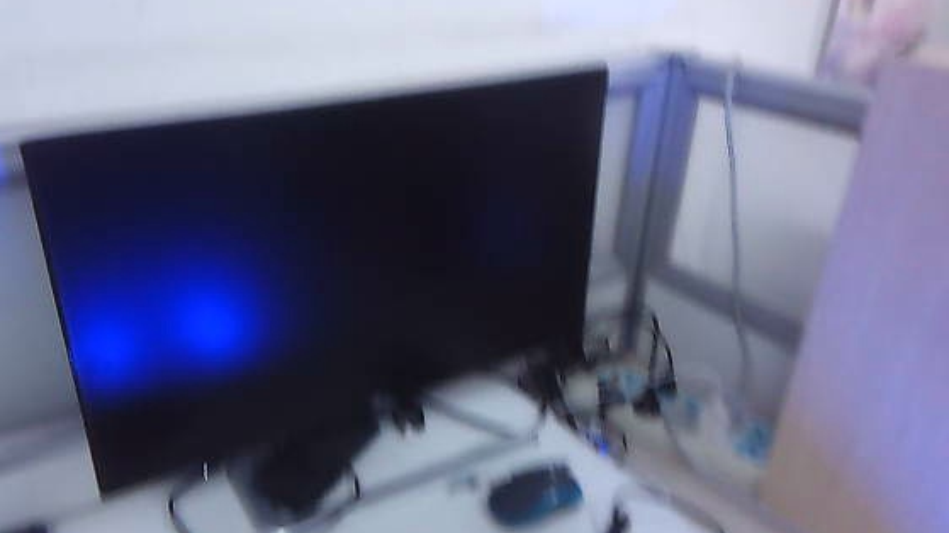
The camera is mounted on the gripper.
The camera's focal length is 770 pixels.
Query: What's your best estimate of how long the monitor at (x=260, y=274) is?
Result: 20.9in or so.
